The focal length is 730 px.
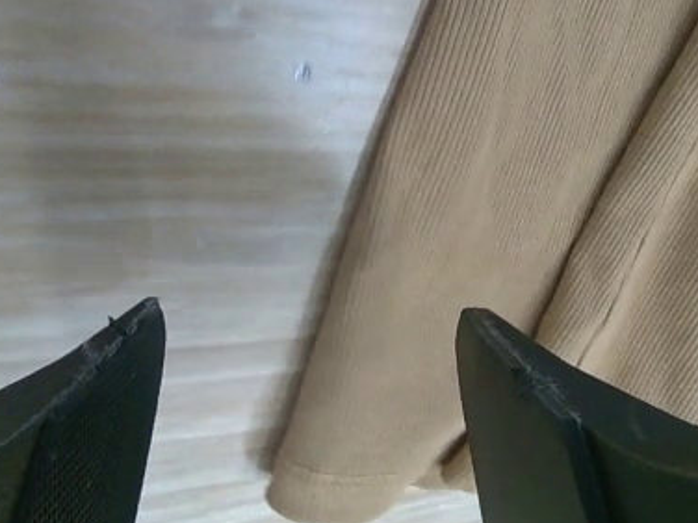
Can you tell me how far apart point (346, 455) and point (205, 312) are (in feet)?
0.22

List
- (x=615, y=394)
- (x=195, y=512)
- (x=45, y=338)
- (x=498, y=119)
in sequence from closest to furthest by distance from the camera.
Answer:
(x=615, y=394)
(x=45, y=338)
(x=498, y=119)
(x=195, y=512)

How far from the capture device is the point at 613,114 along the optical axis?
7.56 inches

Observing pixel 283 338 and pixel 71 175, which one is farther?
pixel 283 338

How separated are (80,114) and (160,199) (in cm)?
2.4

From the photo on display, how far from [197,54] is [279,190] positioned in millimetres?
36

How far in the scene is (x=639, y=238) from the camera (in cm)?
21.8

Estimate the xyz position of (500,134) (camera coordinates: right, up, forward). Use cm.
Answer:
(3.8, 3.2, 18.1)

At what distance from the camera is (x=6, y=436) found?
0.08 meters

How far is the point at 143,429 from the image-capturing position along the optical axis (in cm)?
12.9

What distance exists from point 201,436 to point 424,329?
6.5 centimetres

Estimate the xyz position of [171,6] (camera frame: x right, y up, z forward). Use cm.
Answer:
(-3.4, 4.9, 13.5)

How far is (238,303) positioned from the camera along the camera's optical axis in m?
0.17

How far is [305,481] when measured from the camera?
207 mm

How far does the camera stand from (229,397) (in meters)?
0.18

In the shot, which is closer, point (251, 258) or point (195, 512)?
point (251, 258)

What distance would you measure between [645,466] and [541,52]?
129mm

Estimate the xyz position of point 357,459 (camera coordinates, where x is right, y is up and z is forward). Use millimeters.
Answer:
(2, -56, 212)

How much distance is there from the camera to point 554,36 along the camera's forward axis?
17.3cm

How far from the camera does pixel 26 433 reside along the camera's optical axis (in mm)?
81

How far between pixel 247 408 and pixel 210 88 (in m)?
0.09

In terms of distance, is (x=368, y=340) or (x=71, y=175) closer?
(x=71, y=175)

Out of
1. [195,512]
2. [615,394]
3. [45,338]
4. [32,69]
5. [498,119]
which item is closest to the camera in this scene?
[615,394]
